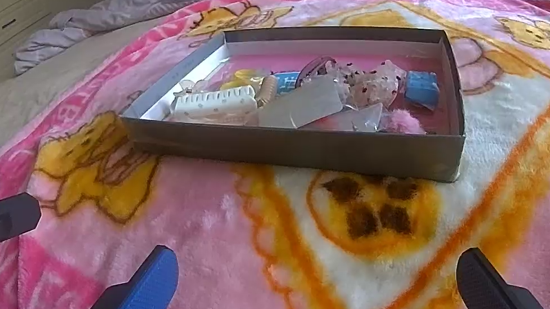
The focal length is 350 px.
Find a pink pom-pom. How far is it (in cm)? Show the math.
Pixel: (399, 122)
Opposite edges: (382, 119), (420, 123)
Apparent size = √((420 − 382)² + (123 − 119)²) = 38 px
True size ≈ 2.8 cm
Distance from the camera = focal length × true size / apparent size = 350 × 2.8 / 38 = 25.8 cm
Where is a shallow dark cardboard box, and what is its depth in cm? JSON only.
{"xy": [387, 155], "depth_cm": 23.9}
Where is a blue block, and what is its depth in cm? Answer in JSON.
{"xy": [421, 89], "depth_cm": 29.2}
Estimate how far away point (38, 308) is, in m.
0.186
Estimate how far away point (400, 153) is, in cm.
23.6
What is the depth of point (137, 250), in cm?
22.5
